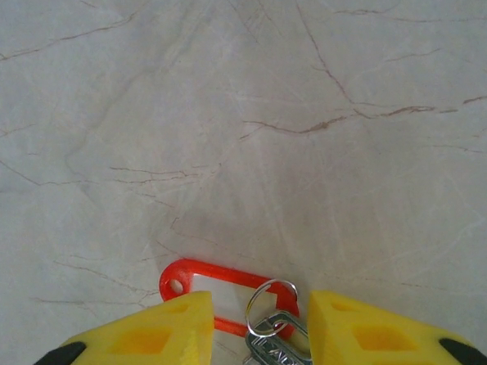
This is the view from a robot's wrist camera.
On the wrist cam picture, the red-tagged keys at (273, 352) is away from where the fingers aim, vertically, by 0.020 m down.
Lining my fingers up with the red-tagged keys at (273, 352) takes a sideways move of 0.005 m right.
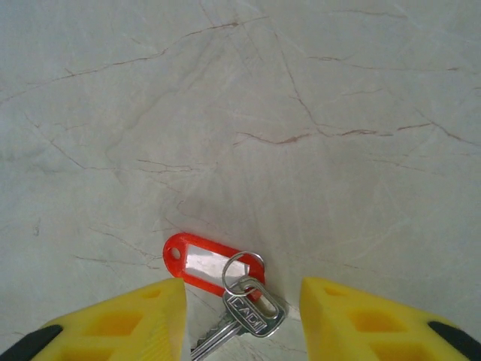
On the wrist cam picture, the key at (242, 314) is away from where the fingers aim, vertically, by 0.030 m down.
Lining my fingers up with the red tag at (201, 262) takes a sideways move of 0.017 m left.
